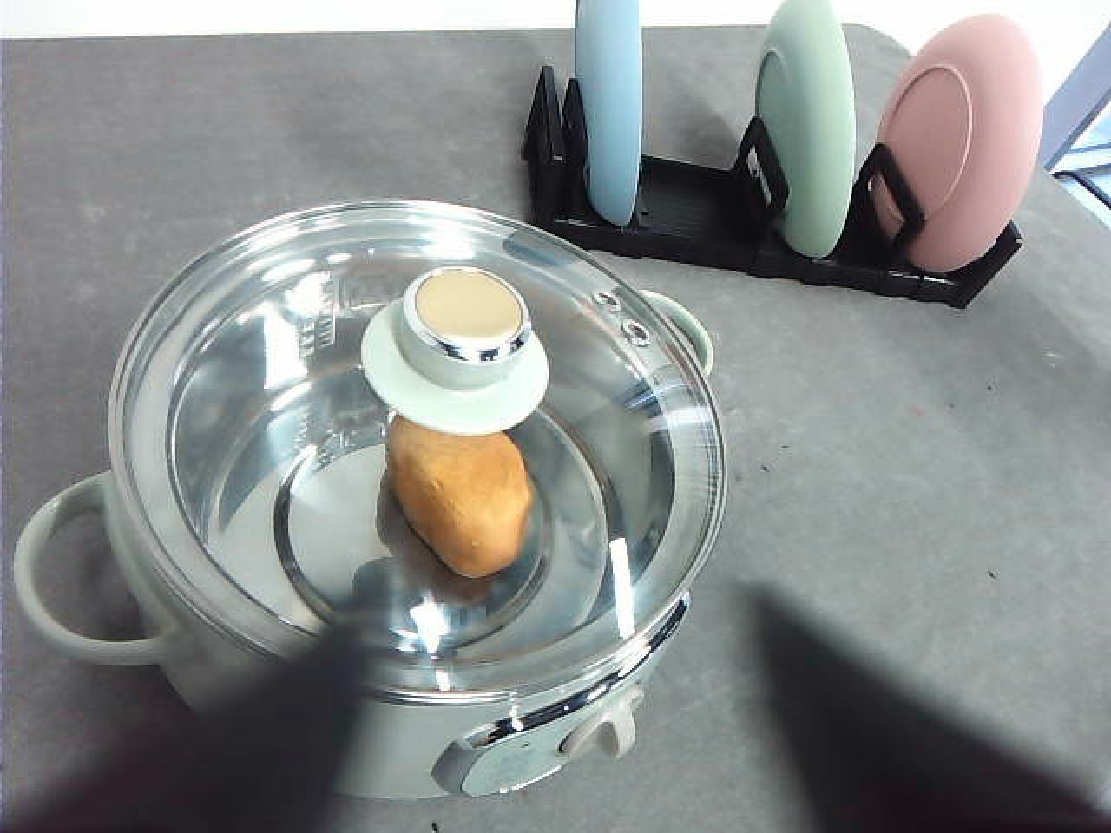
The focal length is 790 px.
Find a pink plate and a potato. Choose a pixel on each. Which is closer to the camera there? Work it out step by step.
Pink plate: pixel (959, 137), depth ≈ 60.2 cm
Potato: pixel (460, 495), depth ≈ 34.4 cm
Depths: 34.4 < 60.2
Closer: potato
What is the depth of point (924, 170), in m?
0.653
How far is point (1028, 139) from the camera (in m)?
0.564
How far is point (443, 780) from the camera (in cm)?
30.5
